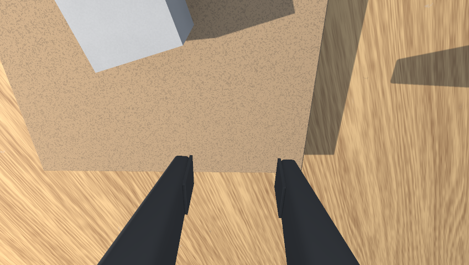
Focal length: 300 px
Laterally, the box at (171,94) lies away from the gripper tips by 4.5 cm left.
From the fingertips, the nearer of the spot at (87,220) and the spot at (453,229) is the spot at (87,220).
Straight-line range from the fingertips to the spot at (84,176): 19.8 cm.
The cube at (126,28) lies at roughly 14.1 cm from the camera.
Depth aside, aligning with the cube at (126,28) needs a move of 5.1 cm left and 5.7 cm up.
